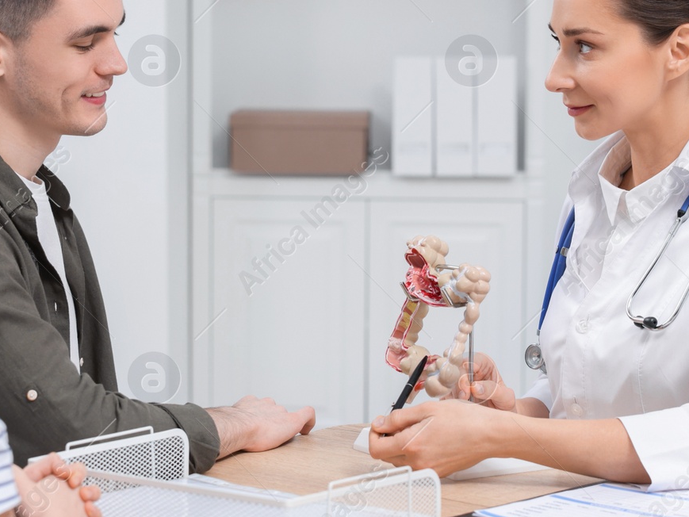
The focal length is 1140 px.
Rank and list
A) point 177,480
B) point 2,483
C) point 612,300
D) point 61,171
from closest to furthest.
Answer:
point 2,483
point 177,480
point 612,300
point 61,171

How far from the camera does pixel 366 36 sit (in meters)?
3.70

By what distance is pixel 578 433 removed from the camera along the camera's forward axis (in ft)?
4.67

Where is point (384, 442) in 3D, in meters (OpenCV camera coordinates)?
(0.05, 0.23, 1.42)

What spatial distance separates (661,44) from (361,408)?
6.93 ft

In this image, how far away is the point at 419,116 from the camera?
3411mm

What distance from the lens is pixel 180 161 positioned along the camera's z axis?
345 cm

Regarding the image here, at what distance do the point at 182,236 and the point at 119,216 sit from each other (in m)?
0.29

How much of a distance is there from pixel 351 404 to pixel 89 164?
111 cm

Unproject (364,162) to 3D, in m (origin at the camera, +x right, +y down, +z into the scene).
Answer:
(0.06, -0.29, 3.48)

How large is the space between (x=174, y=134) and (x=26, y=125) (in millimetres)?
1636

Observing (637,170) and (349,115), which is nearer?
(637,170)

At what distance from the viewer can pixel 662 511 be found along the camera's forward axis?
130 cm

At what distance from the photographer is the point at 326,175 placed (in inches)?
139

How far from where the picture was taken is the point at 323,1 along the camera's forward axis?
3700 millimetres

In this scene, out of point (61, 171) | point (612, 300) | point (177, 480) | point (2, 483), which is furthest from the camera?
point (61, 171)

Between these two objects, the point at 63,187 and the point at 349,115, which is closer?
the point at 63,187

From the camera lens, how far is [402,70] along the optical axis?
3.40 meters

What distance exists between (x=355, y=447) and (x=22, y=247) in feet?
1.79

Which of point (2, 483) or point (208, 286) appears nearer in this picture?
point (2, 483)

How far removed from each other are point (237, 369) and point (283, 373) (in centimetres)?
15

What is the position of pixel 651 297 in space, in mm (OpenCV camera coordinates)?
(432, 55, 1630)

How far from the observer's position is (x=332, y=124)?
3434 millimetres
